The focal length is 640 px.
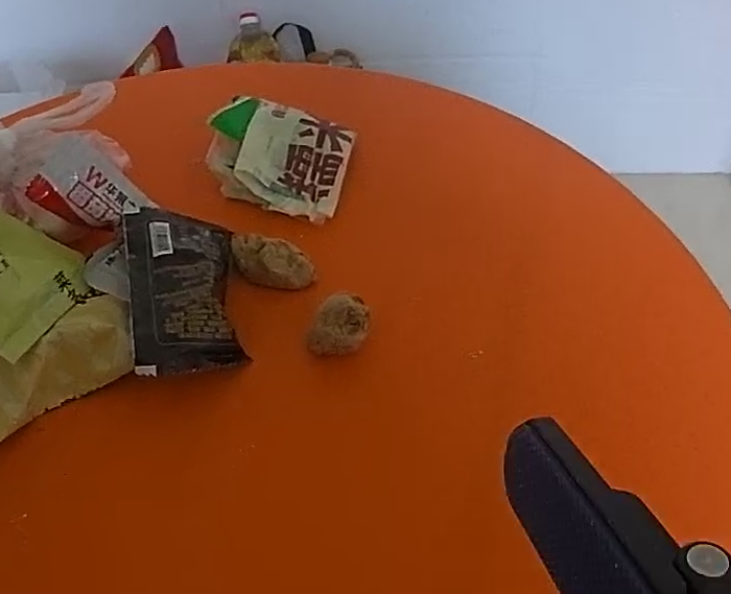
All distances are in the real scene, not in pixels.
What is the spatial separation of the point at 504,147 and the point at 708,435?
0.660ft

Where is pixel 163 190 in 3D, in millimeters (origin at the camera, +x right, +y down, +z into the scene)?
(-112, -59, 343)

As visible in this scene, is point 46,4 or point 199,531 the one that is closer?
point 199,531

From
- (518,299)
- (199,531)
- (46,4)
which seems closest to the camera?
(199,531)

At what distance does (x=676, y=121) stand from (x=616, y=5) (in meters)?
0.351

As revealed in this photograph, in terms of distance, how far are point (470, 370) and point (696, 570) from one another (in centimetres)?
19.9

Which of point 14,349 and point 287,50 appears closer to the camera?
point 14,349

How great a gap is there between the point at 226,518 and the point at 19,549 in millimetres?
83

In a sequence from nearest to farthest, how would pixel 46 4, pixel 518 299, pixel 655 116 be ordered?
pixel 518 299 → pixel 46 4 → pixel 655 116

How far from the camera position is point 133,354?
256mm

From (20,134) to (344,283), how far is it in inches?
7.11

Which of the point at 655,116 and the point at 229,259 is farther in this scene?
the point at 655,116

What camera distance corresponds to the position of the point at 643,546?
0.081 metres

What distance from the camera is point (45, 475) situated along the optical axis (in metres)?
0.233

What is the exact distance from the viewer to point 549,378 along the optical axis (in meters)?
0.271

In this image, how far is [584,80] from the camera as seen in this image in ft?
4.178

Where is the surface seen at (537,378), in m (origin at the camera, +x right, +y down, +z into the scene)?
(0.075, 0.035, 0.271)

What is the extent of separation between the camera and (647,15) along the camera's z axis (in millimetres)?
1154

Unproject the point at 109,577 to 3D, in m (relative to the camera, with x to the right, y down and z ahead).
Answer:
(-0.089, 0.106, 0.209)

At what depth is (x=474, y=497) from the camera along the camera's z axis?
0.237 m

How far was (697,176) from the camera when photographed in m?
1.461

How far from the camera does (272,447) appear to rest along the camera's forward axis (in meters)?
0.249

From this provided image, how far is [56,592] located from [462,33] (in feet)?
3.957
